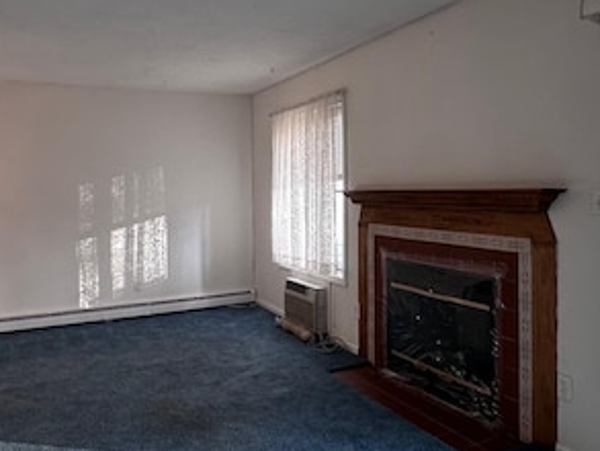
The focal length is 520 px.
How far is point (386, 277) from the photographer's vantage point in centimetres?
378

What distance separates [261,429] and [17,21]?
2816 millimetres

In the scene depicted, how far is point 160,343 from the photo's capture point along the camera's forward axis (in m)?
4.48

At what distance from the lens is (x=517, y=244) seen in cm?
277

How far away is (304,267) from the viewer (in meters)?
4.85

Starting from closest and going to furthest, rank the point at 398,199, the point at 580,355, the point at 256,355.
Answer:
the point at 580,355, the point at 398,199, the point at 256,355

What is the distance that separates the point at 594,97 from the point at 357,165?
192 cm

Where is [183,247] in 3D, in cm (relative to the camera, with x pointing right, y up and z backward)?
(-127, -21, -558)

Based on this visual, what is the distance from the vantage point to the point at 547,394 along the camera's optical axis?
105 inches

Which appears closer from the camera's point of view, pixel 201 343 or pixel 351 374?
pixel 351 374

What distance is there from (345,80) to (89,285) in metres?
3.19

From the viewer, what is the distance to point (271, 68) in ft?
14.9

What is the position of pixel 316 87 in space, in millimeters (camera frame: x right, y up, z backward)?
(132, 1237, -4536)

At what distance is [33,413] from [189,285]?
2621 millimetres

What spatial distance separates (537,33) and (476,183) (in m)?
0.84

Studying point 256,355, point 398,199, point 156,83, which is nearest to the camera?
point 398,199

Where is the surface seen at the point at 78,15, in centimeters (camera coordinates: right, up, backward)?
(-133, 127, -299)

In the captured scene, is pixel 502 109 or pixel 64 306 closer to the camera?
pixel 502 109

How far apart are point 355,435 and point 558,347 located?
111 centimetres

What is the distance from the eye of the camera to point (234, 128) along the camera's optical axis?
5.74 m

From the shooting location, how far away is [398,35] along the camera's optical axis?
11.5 feet

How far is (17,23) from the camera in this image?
3.09 m

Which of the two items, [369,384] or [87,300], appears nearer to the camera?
[369,384]
